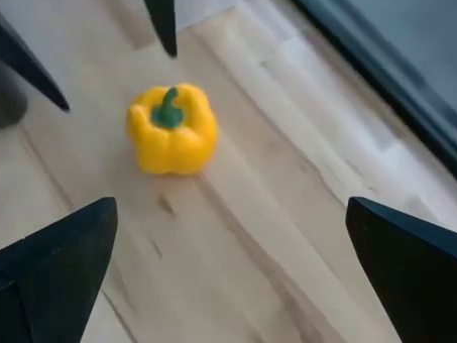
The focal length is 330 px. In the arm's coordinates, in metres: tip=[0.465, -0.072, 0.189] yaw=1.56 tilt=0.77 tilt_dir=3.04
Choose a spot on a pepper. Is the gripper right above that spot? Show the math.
Pepper: at (175, 139)
Going straight down, the gripper lands at: (205, 270)
Error right in the image ≈ -0.029 m
Error up in the image ≈ 0.090 m
Image right, in the arm's axes = (cos(yaw), sin(yaw)) = (cos(1.56), sin(1.56)) = (0.011, 1.000)
Image up, in the arm's axes = (-sin(yaw), cos(yaw)) = (-1.000, 0.011)
Move = error right · image right + error up · image up = -0.029 · (0.011, 1.000) + 0.090 · (-1.000, 0.011) = (-0.090, -0.028) m
New position = tip + move = (0.465, -0.072) + (-0.090, -0.028) = (0.375, -0.100) m
Distance to move = √((-0.090)² + (-0.028)²) = 0.094 m
Lined up (within 0.02 m)? 0.094 ≥ 0.02, so no
